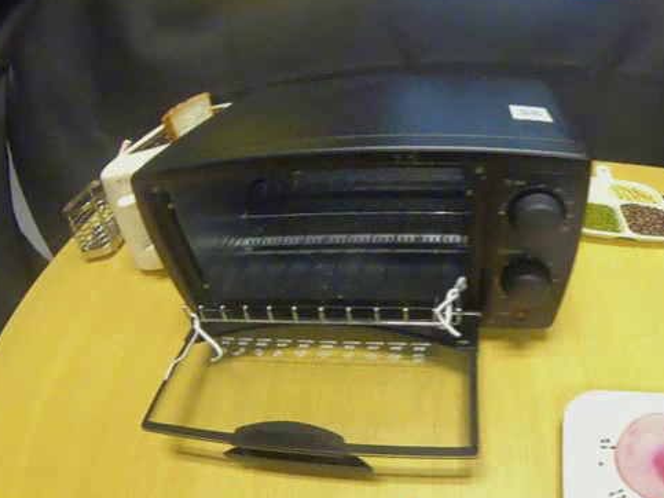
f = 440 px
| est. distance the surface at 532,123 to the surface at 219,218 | 30.4 centimeters |
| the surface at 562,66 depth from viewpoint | 60.2 centimeters |
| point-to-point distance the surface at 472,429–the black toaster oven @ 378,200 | 31.4 centimeters |
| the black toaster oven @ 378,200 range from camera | 50.1 centimeters |
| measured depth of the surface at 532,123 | 28.0 centimeters |
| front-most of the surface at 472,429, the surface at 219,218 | the surface at 472,429 |
